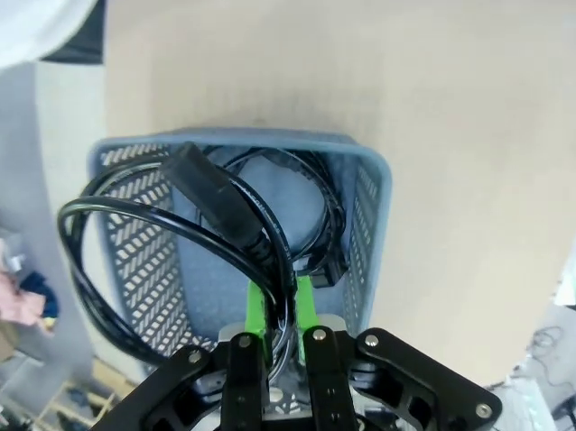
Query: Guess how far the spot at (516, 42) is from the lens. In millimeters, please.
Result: 243 millimeters
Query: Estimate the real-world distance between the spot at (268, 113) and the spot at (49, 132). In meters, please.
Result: 1.650 meters
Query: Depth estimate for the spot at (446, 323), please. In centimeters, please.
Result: 37.9 centimeters
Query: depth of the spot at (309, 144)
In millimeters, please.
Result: 195 millimeters
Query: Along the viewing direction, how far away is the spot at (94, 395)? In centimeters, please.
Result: 206.7 centimeters
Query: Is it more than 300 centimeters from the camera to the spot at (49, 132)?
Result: nope
